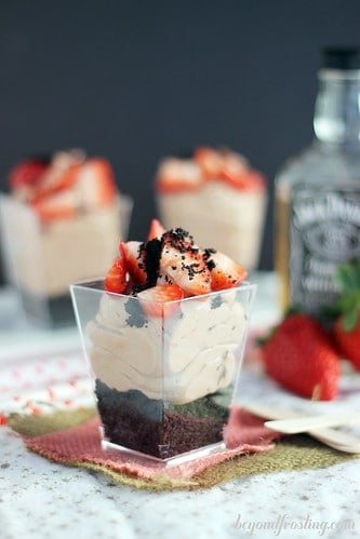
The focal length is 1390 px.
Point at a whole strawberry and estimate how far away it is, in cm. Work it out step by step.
Position in the image: (302, 358)
Edge pixels: (279, 324), (330, 399)
Size in the image = sqrt((330 - 279)^2 + (399 - 324)^2) = 91 px
Actual size ≈ 4.2 cm
Distance = focal length * actual size / size in the image = 1390 * 4.2 / 91 = 64.2 cm
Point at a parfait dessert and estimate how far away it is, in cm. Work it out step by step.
Position in the image: (164, 344)
Edge pixels: (158, 458), (171, 229)
Size in the image = sqrt((171 - 158)^2 + (458 - 229)^2) = 229 px
Actual size ≈ 9.1 cm
Distance = focal length * actual size / size in the image = 1390 * 9.1 / 229 = 55.2 cm
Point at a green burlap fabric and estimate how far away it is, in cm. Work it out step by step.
Position in the image: (213, 474)
Edge pixels: (9, 422), (356, 458)
Size in the image = sqrt((356 - 9)^2 + (458 - 422)^2) = 349 px
Actual size ≈ 14.0 cm
Distance = focal length * actual size / size in the image = 1390 * 14.0 / 349 = 55.8 cm
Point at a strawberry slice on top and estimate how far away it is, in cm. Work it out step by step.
Position in the image: (185, 269)
Edge pixels: (163, 248), (210, 291)
Size in the image = sqrt((210 - 163)^2 + (291 - 248)^2) = 64 px
Actual size ≈ 2.5 cm
Distance = focal length * actual size / size in the image = 1390 * 2.5 / 64 = 54.3 cm
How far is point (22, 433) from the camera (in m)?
0.585
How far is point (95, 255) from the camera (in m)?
0.785
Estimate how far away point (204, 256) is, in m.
0.558
